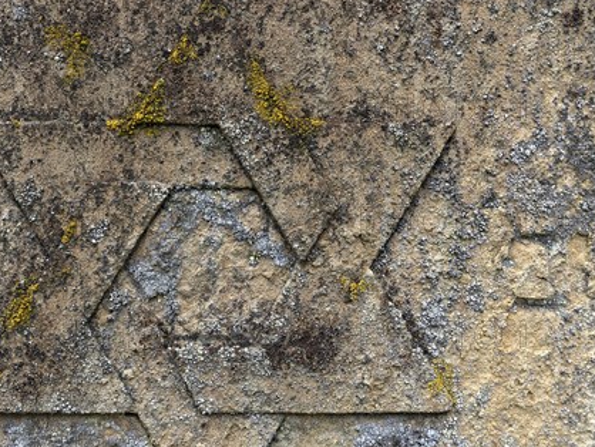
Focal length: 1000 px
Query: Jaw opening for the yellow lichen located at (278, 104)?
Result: 0.017 meters
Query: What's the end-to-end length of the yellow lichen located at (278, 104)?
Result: Around 0.036 meters long.
